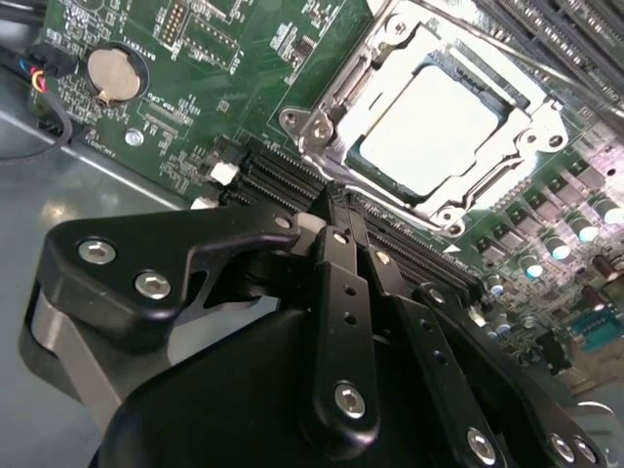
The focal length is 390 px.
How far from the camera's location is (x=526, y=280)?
0.203 m

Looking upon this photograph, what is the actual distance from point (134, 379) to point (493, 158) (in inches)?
5.93

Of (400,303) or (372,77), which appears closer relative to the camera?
(400,303)

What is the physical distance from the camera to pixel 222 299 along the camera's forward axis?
10.4 cm

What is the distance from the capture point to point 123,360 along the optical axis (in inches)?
2.61

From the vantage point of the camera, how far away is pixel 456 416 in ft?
0.223

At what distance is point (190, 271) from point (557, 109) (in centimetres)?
14.5

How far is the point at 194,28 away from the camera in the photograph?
0.464 feet

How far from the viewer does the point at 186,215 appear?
0.302 ft

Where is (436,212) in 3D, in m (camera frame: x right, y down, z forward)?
(0.057, -0.009, 0.175)

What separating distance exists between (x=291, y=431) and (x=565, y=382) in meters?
0.216

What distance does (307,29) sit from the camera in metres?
0.140

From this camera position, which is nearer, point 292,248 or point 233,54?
point 292,248

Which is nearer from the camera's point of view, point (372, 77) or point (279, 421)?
point (279, 421)

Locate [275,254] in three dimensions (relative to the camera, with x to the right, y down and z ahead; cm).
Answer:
(-1.0, 0.6, 10.7)

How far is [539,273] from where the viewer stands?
0.620 feet

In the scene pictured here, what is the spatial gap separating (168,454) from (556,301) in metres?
0.223

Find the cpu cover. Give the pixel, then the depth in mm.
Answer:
[327,122], 153 mm
